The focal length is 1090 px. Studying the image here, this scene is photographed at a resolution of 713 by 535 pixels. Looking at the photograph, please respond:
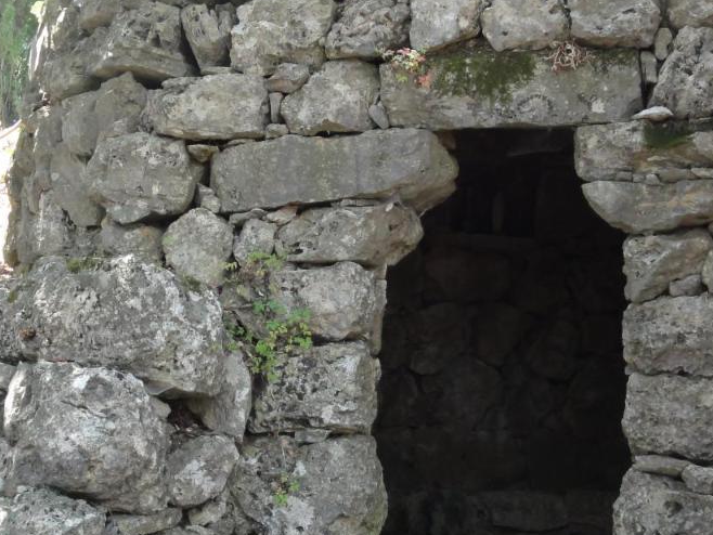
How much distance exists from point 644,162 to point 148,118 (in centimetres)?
220

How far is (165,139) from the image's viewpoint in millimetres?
4945

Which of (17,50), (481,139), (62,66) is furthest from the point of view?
(17,50)

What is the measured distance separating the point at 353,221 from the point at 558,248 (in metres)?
3.39

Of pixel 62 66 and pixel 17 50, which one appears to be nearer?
pixel 62 66

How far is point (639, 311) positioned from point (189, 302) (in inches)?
73.5

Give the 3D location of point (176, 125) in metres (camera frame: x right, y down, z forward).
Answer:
(-0.82, -0.64, 4.91)

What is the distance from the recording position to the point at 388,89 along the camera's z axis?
4775mm

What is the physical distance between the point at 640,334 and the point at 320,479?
148cm

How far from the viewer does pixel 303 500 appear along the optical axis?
4.66 m

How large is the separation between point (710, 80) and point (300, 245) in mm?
1838

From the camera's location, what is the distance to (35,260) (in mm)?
5297

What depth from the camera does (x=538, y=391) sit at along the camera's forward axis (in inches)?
306

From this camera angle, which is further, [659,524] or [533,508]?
[533,508]

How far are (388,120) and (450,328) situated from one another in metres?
3.21

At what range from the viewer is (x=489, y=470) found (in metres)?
7.66

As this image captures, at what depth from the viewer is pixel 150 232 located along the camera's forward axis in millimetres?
4959

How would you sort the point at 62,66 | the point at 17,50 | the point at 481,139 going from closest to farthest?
the point at 62,66 < the point at 481,139 < the point at 17,50

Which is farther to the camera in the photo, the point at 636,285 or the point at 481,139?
the point at 481,139

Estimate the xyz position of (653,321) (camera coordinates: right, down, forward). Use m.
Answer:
(1.23, 0.22, 4.57)

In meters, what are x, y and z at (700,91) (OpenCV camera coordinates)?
(1.40, -0.72, 4.52)

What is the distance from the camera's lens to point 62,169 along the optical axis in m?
5.24

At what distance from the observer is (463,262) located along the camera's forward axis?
7.71 metres
